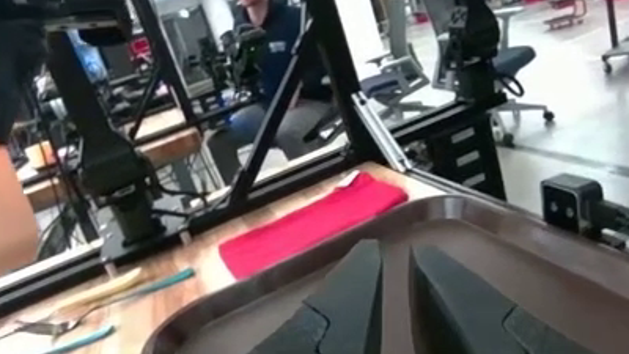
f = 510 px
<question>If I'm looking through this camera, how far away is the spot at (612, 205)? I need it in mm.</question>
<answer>~392 mm</answer>
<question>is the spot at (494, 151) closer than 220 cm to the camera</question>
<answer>yes</answer>
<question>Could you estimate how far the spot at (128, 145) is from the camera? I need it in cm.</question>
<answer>~71.0 cm</answer>
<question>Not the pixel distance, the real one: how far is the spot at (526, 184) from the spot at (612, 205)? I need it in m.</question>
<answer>~2.341 m</answer>
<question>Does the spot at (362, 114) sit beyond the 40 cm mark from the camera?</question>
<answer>yes</answer>
